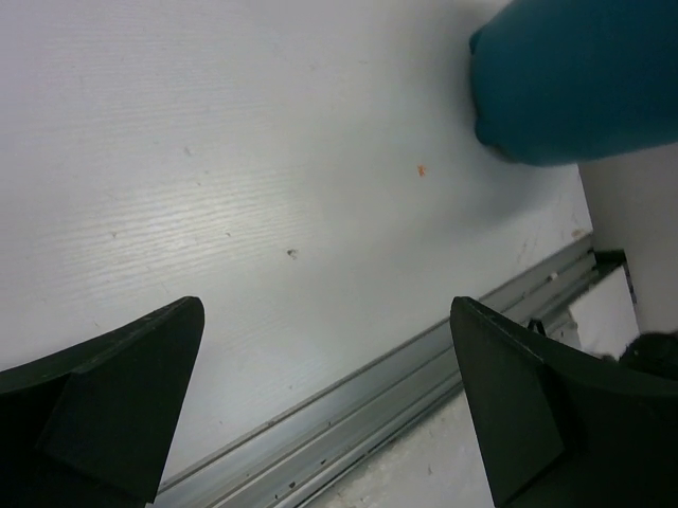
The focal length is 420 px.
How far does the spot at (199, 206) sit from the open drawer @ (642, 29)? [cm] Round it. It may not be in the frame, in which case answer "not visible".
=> not visible
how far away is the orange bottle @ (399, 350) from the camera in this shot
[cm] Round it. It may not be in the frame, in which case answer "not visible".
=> not visible
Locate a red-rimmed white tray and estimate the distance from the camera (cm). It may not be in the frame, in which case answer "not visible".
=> not visible
